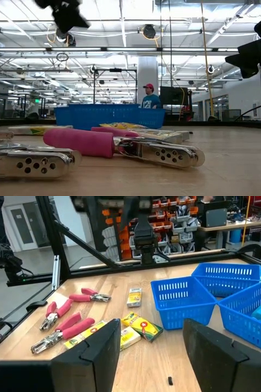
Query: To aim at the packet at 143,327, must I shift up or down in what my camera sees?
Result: down
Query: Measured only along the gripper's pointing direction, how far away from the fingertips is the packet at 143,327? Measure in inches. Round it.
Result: roughly 8in
